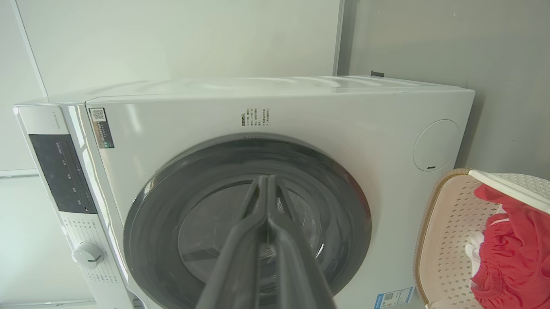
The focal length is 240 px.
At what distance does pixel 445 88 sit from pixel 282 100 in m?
0.33

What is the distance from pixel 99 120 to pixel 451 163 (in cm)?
67.0

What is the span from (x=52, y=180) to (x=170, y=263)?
0.902ft

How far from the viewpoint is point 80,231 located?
0.49 metres

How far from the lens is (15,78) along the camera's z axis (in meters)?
0.93

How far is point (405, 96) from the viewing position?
0.45 meters

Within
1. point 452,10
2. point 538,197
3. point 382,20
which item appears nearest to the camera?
point 538,197

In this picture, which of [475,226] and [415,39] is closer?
[475,226]

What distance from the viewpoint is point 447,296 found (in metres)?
0.44

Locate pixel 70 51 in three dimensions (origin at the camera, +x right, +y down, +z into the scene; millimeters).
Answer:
(-755, -381, 911)

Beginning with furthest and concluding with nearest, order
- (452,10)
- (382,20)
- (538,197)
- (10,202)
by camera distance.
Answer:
(10,202)
(382,20)
(452,10)
(538,197)

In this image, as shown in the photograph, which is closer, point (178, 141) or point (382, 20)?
point (178, 141)

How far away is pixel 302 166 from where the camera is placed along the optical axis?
0.44 meters

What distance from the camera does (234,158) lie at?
0.42 m

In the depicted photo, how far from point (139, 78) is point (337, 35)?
30.85 inches

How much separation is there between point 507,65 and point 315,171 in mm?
388

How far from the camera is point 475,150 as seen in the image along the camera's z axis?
0.49 meters

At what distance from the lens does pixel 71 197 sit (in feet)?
1.51

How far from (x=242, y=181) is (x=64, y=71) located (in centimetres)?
95.6

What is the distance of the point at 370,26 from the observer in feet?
2.89

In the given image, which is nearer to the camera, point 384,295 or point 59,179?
point 59,179

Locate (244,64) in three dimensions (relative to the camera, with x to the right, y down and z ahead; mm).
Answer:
(-120, -348, 982)

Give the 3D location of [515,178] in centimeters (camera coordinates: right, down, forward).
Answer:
(32.1, 3.1, 30.4)
